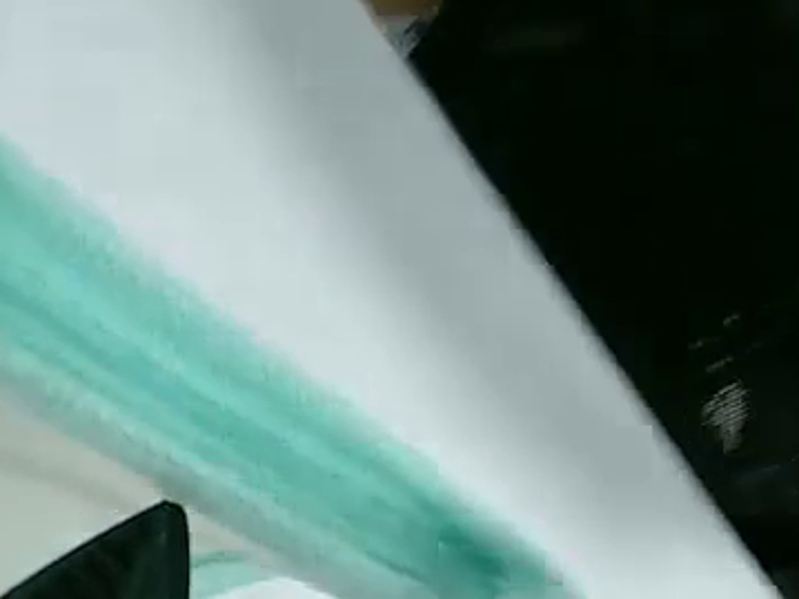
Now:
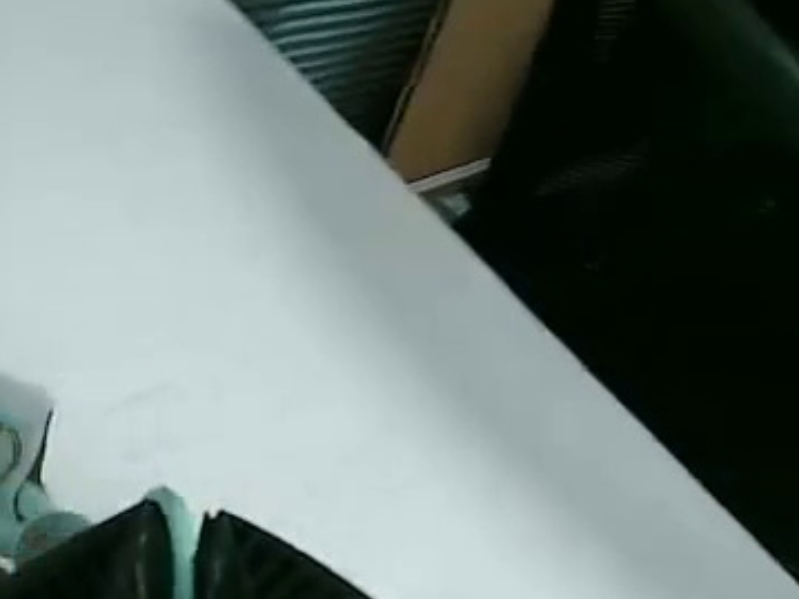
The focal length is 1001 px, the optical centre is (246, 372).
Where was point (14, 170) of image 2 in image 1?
out of view
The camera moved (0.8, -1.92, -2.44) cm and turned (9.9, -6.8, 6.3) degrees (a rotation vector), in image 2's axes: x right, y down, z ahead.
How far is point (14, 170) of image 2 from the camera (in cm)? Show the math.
In image 1: out of view, so can't triangulate
Estimated depth ≈ 50.1 cm
